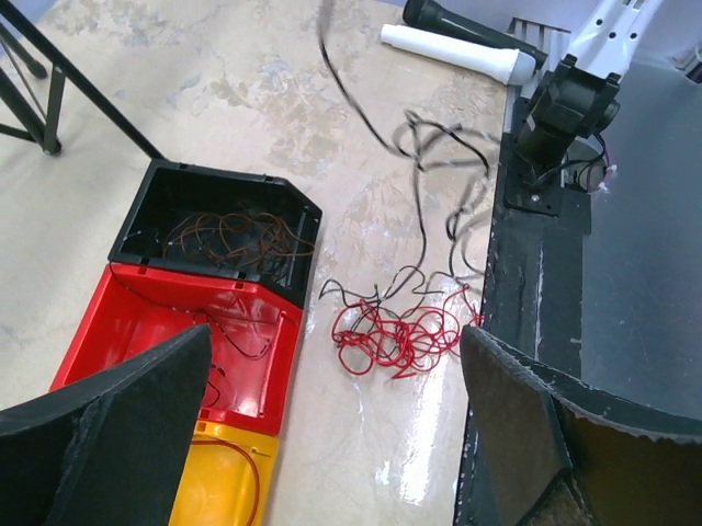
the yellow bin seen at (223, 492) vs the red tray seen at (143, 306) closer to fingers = the yellow bin
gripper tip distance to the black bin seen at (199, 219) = 15.4 inches
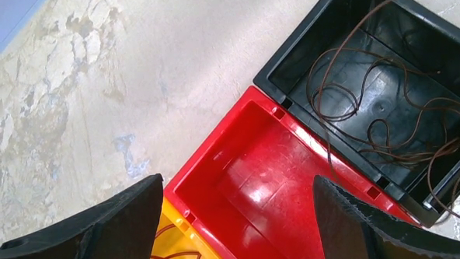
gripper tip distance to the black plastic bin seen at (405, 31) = 7.5 inches
